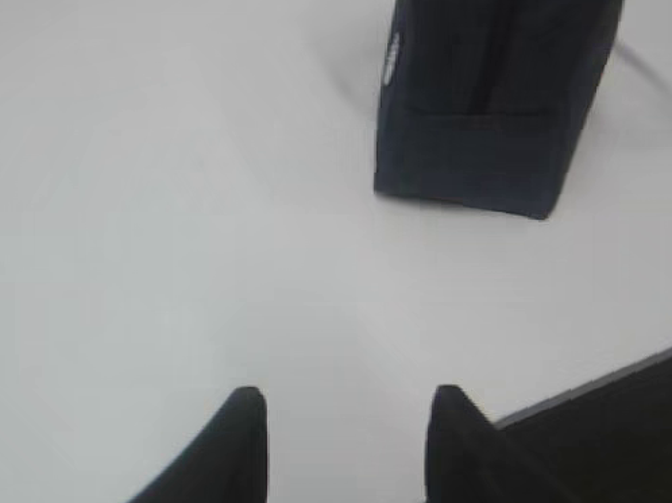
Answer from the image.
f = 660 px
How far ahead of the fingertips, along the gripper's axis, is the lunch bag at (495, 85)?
About 26.2 cm.
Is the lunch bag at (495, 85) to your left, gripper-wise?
no
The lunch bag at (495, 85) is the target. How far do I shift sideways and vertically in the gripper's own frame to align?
Right by 8.1 cm, up by 3.5 cm.
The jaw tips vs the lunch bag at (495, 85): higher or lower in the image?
Lower.
